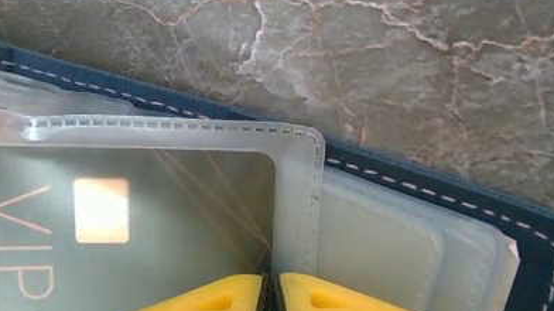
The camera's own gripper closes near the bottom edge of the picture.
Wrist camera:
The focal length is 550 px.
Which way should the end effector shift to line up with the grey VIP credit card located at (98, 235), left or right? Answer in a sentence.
With respect to the fingers, the grey VIP credit card located at (98, 235) is located on the left.

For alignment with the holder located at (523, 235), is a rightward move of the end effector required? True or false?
true

